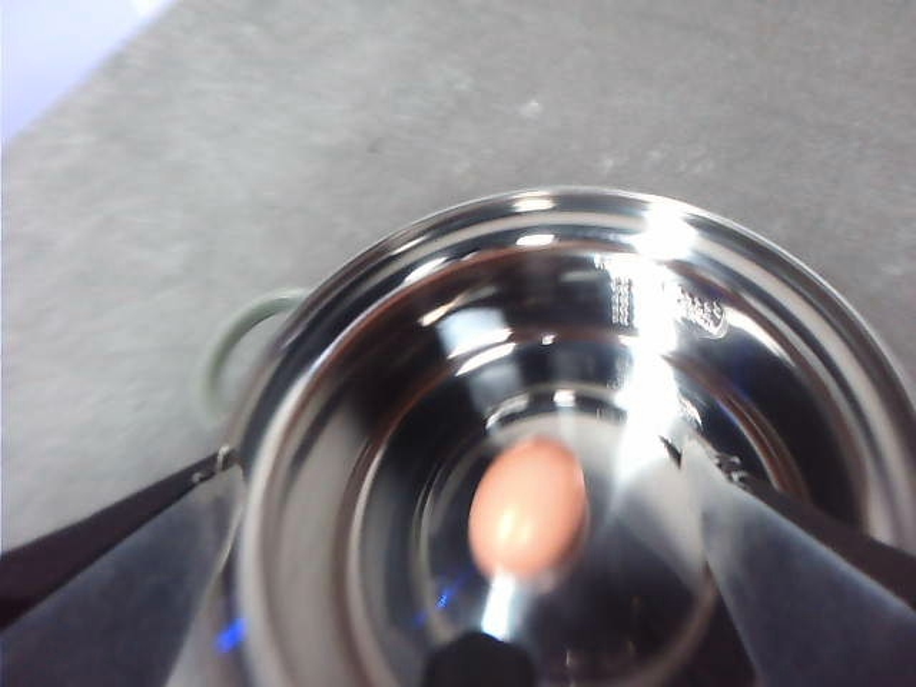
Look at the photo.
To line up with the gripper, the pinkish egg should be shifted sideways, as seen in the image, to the left.
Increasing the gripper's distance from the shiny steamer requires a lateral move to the left.
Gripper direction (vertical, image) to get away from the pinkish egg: up.
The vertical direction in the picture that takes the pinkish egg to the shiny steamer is up.
